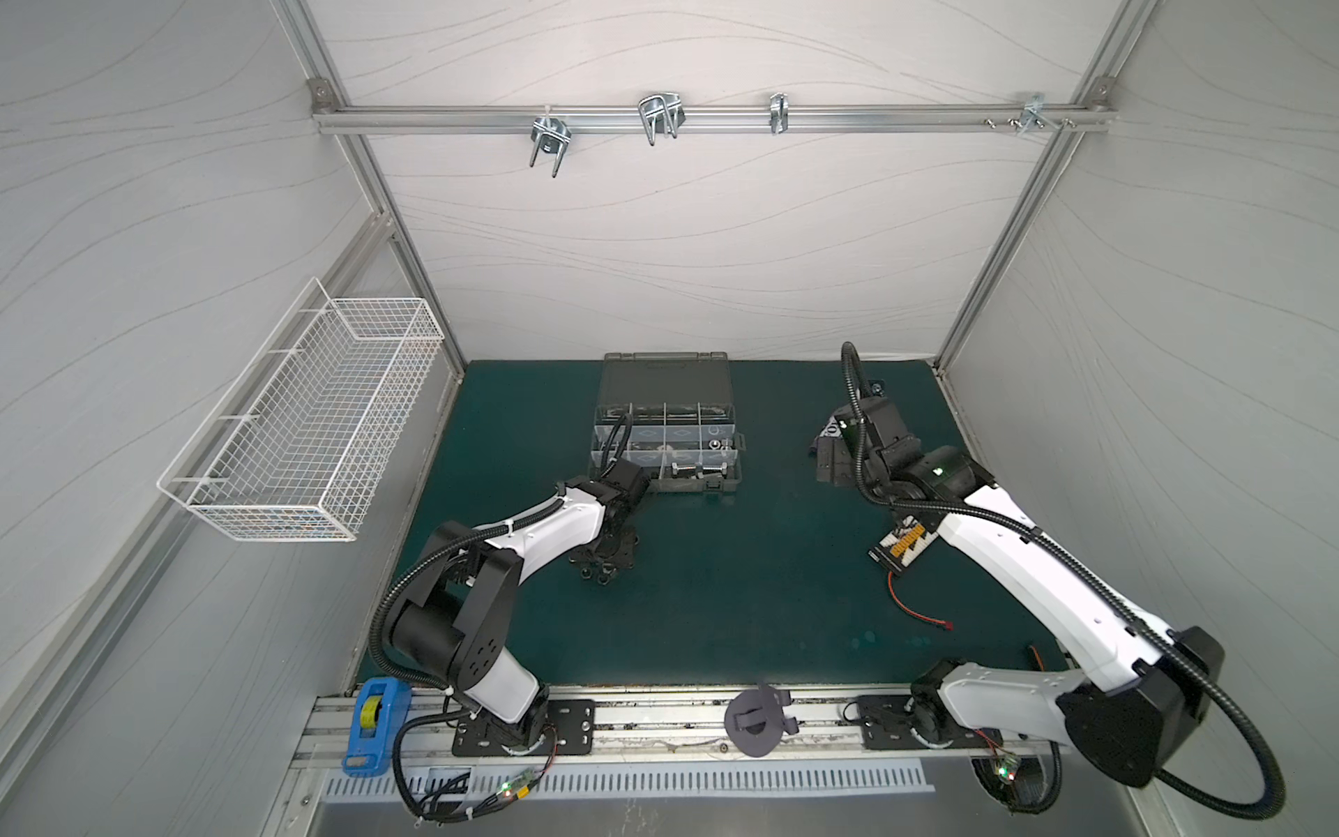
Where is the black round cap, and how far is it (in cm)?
(755, 720), 74.0 cm
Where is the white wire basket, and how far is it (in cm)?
(300, 450), 69.5 cm
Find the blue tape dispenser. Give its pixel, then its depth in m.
(381, 709), 0.728 m
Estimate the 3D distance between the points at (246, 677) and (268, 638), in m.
0.051
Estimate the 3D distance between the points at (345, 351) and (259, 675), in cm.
46.4
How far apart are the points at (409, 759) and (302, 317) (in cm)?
65.5
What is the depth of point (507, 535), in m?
0.509
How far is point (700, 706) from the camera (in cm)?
78.1
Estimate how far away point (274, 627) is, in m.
0.698
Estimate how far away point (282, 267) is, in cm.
72.8
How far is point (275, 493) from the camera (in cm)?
65.0
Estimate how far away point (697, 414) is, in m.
1.080
